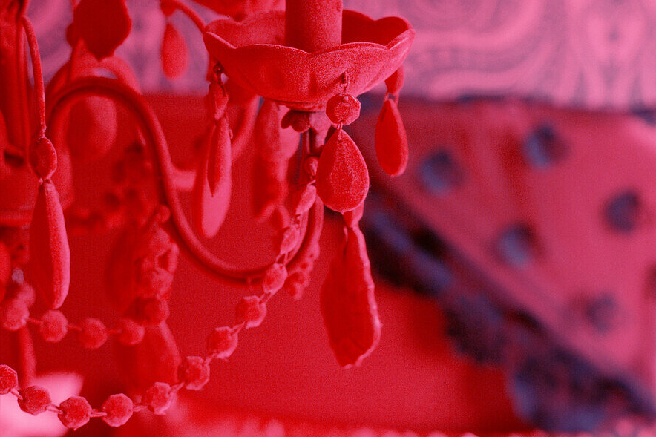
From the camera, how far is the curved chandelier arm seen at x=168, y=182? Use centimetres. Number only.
62.1

